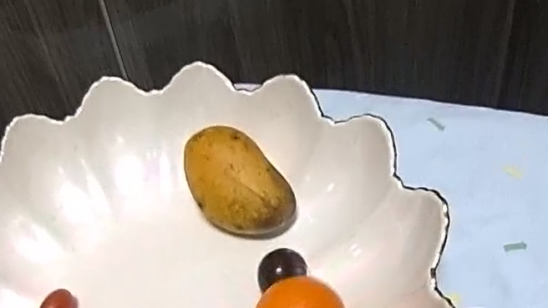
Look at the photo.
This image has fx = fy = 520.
<question>The yellow mango is where the white scalloped plate near (5, 209) has to end up. Which way does it move, left or right?</question>
<answer>right</answer>
<question>Is the yellow mango narrow enough to fit between fingers with a 0.08 metres opening?</question>
<answer>Yes</answer>
